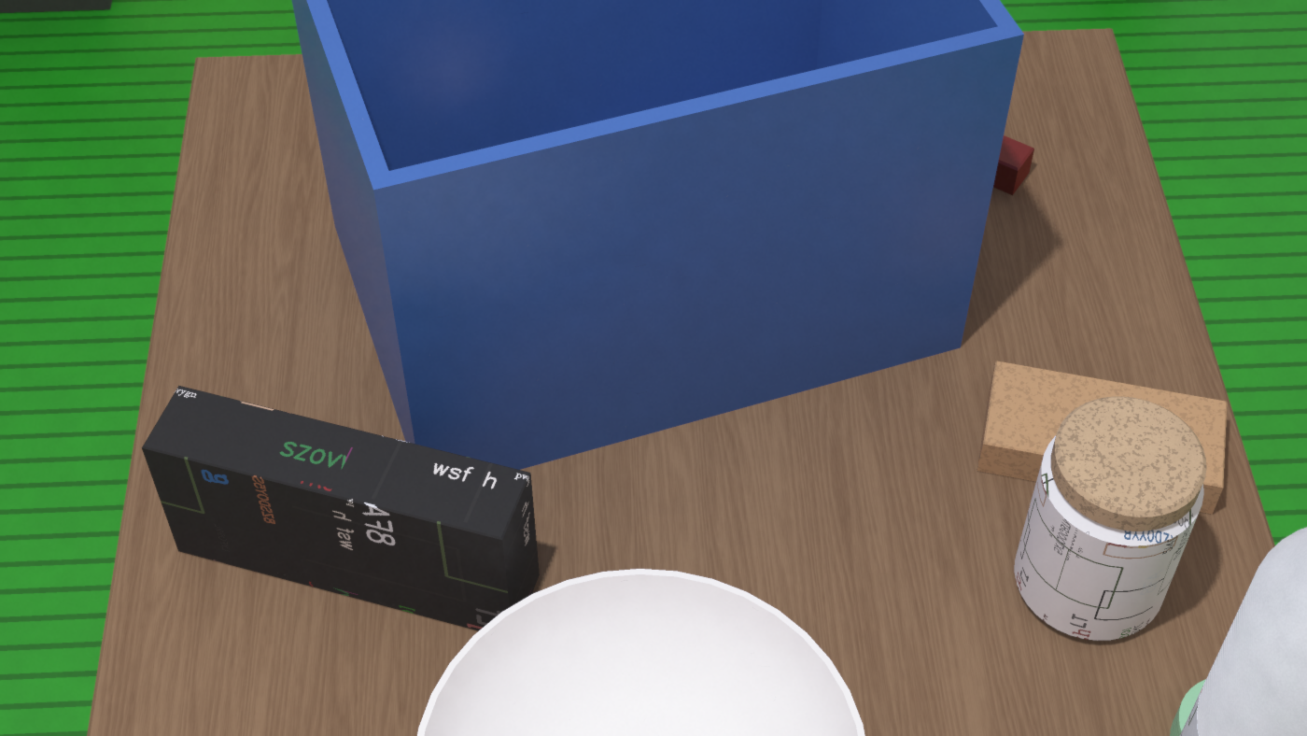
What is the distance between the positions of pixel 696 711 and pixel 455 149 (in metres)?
0.358

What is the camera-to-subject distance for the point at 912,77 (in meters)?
0.826

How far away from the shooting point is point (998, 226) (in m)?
1.058

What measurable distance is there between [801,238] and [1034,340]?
0.187m

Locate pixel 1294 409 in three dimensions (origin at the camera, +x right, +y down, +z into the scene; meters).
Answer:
(0.634, 0.041, 1.823)

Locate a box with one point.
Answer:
(344, 509)

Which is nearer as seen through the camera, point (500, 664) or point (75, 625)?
point (500, 664)

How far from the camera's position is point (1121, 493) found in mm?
809

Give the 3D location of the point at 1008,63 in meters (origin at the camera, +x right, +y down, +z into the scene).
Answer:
(0.162, -0.139, 0.841)

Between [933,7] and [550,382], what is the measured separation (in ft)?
0.856

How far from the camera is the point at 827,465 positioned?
0.950 metres

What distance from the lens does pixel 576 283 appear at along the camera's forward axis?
0.855 metres

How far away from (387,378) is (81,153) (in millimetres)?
1215

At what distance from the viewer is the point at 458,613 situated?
0.879m

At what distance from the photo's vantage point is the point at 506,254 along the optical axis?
32.44 inches

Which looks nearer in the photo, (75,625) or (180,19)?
(75,625)

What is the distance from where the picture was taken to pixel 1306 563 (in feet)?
1.997
